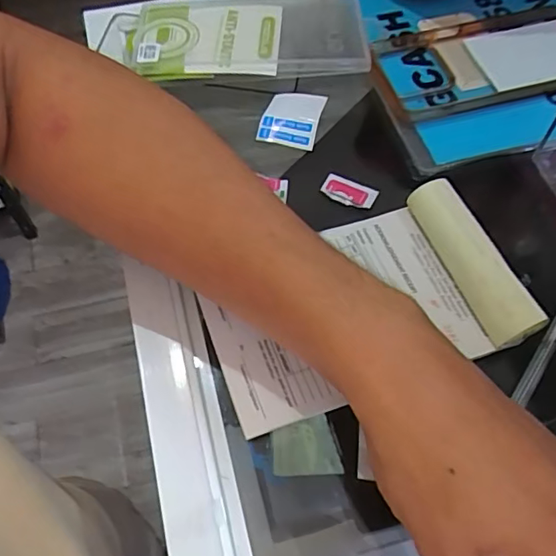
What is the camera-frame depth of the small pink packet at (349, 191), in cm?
34.9
